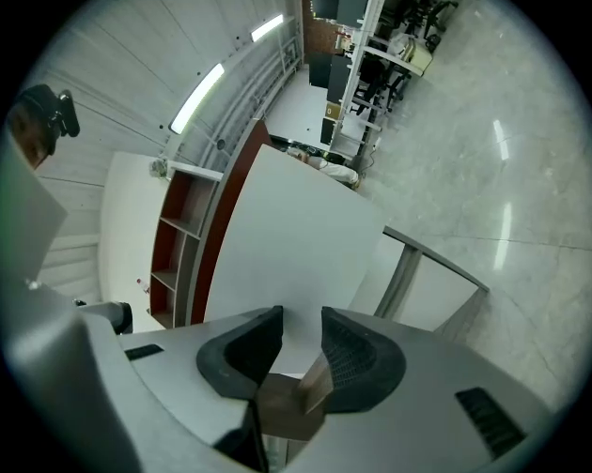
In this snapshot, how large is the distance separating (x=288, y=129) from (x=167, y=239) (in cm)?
380.1

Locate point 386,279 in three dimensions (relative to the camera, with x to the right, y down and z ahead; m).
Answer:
(0.157, 0.074, 0.214)

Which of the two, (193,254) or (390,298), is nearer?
(390,298)

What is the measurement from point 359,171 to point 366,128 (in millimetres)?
1655

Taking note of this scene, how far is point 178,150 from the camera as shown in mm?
1635

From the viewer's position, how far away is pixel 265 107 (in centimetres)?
285.2

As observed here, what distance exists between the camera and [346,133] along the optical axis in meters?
2.981

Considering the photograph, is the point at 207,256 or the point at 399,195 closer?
the point at 207,256

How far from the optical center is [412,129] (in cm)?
94.2

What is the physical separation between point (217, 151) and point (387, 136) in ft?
9.694

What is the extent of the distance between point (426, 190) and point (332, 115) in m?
2.236

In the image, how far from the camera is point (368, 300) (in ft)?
0.719

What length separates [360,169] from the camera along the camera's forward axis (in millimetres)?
2550

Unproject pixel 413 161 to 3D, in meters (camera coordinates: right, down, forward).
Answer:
(0.932, -0.598, 0.848)

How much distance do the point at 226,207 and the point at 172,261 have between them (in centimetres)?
80.9

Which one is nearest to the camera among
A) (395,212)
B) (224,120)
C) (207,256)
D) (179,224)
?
(207,256)

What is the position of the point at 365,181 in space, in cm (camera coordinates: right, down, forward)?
(106.9, -85.8, 198.7)

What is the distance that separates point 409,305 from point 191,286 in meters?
0.409

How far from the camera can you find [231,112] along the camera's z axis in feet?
6.905

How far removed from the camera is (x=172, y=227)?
630 millimetres

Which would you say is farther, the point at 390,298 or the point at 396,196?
the point at 396,196

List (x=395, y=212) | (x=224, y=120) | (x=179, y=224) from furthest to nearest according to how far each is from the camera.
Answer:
(x=224, y=120), (x=395, y=212), (x=179, y=224)

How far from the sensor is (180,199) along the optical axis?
0.628 metres
